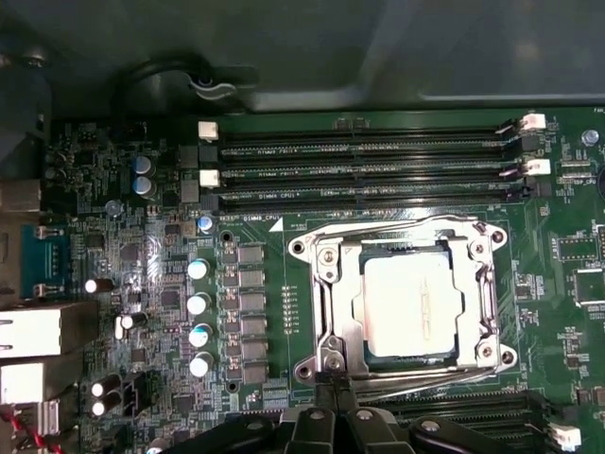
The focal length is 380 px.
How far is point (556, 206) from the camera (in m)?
0.179
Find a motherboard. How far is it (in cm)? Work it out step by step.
Pixel: (417, 253)
Edge pixels: (311, 113), (312, 401)
Size in pixels = √((312 − 311)² + (401 − 113)²) = 288 px
Actual size ≈ 13.0 cm
Distance from the camera = focal length × actual size / size in pixels = 380 × 13.0 / 288 = 17.2 cm
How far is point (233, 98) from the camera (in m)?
0.165
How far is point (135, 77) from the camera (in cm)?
13.1
